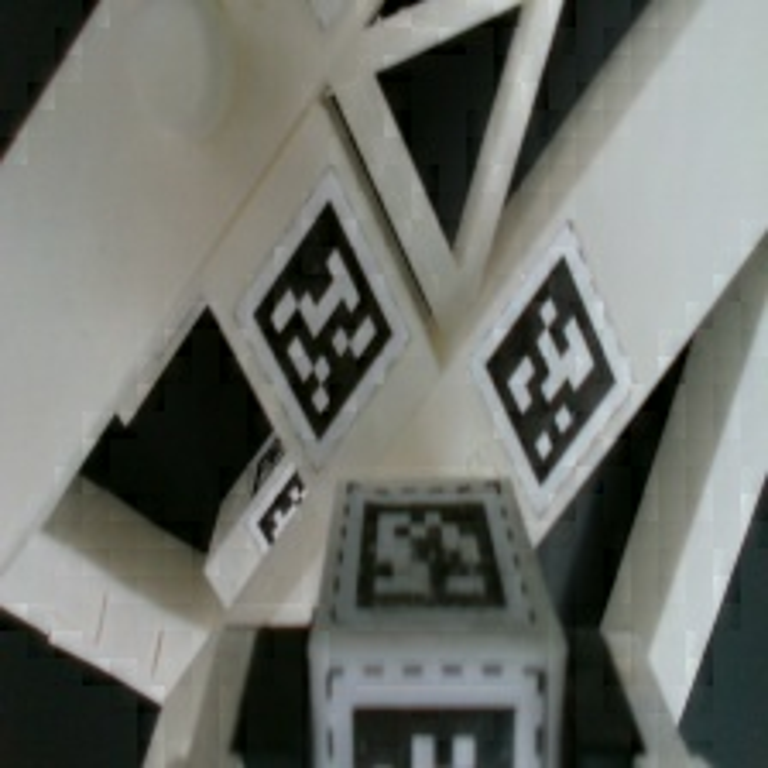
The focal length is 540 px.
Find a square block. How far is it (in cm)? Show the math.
Position in the image: (437, 639)
Endpoints: (317, 624), (557, 624)
Span in the image = 557 - 317 = 240 px
Actual span ~ 2.8 cm
Depth = focal length * actual span / span in the image = 540 * 2.8 / 240 = 6.3 cm
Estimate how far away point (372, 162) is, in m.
0.110
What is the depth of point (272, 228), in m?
0.103
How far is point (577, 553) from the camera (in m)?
0.226
